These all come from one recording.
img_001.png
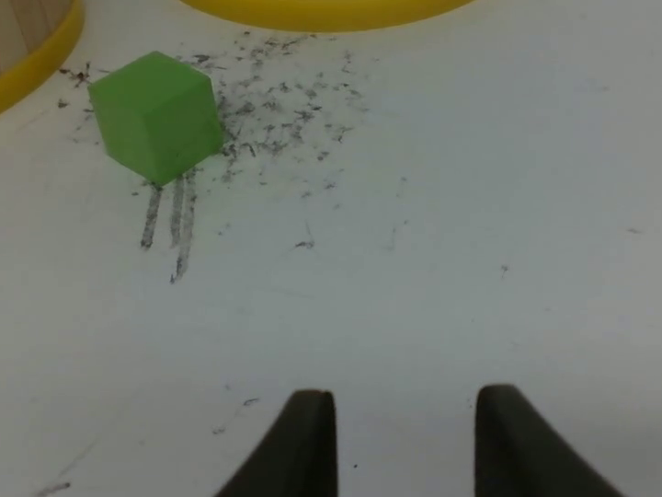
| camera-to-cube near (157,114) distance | 0.320 metres. |
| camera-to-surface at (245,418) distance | 0.255 metres. |
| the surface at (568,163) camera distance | 0.330 metres. |
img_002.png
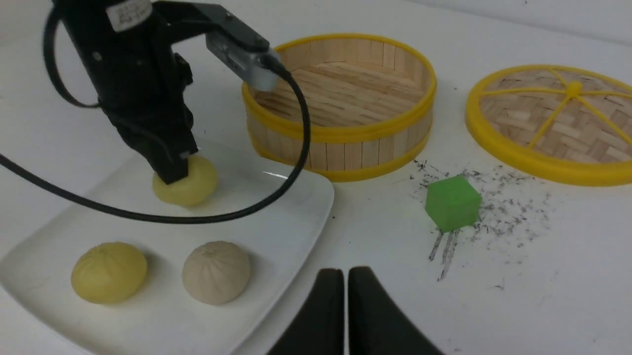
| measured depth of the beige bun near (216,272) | 0.349 metres. |
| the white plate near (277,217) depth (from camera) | 0.436 metres. |
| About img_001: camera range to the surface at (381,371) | 0.264 metres. |
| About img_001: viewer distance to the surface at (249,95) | 0.381 metres. |
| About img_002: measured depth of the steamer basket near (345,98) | 0.550 metres. |
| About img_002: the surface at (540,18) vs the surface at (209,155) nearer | The surface at (209,155). |
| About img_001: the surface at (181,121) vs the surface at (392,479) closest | The surface at (392,479). |
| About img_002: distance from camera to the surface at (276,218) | 0.436 metres. |
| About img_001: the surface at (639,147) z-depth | 0.335 metres. |
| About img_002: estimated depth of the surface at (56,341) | 0.354 metres. |
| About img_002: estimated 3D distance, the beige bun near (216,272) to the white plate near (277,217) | 0.102 metres. |
